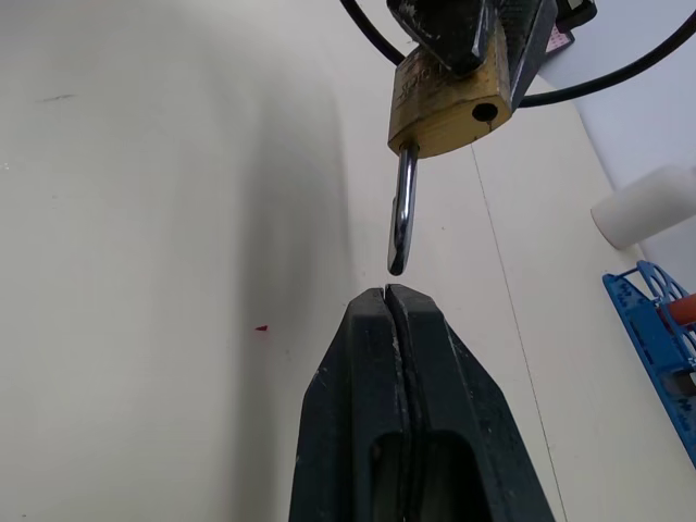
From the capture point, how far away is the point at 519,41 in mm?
110

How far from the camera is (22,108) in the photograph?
190mm

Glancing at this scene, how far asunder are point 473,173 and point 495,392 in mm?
387

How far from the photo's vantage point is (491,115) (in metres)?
0.10

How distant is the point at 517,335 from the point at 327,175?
19.2cm

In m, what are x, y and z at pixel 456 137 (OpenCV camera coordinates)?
(0.028, -0.031, 0.106)

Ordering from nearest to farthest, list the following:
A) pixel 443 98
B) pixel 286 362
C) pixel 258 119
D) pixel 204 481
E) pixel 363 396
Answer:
pixel 363 396, pixel 443 98, pixel 204 481, pixel 286 362, pixel 258 119

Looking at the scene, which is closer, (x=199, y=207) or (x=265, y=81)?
(x=199, y=207)

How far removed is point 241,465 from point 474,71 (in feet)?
0.54

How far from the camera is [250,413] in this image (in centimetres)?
18.4

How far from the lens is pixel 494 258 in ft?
1.21

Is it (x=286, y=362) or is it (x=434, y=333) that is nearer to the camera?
(x=434, y=333)

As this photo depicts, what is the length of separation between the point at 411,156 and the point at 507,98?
0.03 meters

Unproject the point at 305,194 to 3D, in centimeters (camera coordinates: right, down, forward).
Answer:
(-2.3, -4.2, 27.1)

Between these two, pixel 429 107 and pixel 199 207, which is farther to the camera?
pixel 199 207

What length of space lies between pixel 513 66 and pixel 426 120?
30mm

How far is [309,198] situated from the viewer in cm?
27.1

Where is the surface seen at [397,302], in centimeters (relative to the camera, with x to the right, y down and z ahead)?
(1.0, 0.8, 8.1)

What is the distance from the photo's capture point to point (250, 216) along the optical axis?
236mm

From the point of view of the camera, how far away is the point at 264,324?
20.9 cm

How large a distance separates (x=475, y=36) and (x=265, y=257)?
161 mm

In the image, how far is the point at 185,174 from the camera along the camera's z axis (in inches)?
8.84

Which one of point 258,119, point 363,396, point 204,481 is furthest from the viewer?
point 258,119
